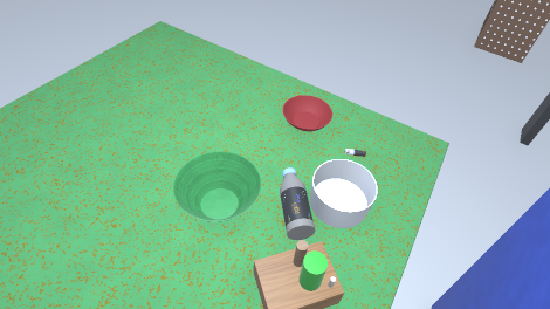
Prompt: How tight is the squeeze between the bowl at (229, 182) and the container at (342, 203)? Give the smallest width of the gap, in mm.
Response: 104

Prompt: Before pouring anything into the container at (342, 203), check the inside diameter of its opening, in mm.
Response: 130

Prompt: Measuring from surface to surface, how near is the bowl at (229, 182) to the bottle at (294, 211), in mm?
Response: 53

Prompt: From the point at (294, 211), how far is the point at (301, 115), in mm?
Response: 336

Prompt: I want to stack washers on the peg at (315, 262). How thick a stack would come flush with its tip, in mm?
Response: 66

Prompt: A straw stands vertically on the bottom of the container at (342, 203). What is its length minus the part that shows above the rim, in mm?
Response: 62

